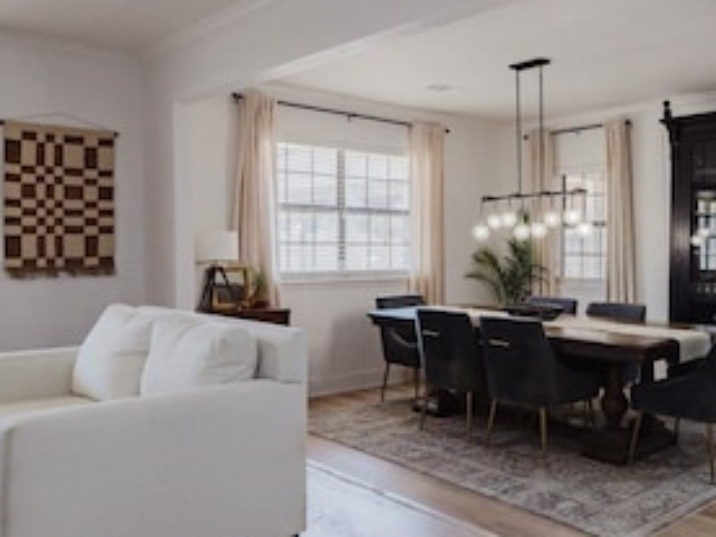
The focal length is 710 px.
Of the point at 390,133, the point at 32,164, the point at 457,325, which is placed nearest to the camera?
the point at 457,325

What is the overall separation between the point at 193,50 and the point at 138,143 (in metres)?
1.00

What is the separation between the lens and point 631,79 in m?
5.26

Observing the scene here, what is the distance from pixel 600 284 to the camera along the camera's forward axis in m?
6.74

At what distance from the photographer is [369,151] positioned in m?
6.62

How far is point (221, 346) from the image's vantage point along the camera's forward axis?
2.98m

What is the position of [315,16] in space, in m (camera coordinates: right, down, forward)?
(-0.19, -1.33, 3.80)

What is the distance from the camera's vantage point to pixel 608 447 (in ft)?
13.4

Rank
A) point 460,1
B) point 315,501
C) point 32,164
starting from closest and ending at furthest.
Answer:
point 460,1
point 315,501
point 32,164

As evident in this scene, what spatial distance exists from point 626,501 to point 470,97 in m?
3.92

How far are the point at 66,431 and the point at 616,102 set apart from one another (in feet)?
17.3

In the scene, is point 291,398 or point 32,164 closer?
point 291,398

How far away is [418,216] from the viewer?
6797 mm

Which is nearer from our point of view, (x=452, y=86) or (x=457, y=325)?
(x=457, y=325)

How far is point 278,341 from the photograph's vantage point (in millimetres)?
3090

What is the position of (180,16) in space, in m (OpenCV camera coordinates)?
(-1.04, -1.56, 4.61)

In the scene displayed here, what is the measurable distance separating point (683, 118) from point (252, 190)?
3.50m

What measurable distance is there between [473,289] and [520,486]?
12.5 ft

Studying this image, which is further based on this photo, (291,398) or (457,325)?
(457,325)

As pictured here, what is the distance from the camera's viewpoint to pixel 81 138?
5387mm

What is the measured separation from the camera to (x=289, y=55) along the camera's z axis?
4.00 metres

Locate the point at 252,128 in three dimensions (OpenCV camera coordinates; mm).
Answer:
(-776, -1114, 5832)

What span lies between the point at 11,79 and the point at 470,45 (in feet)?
10.00
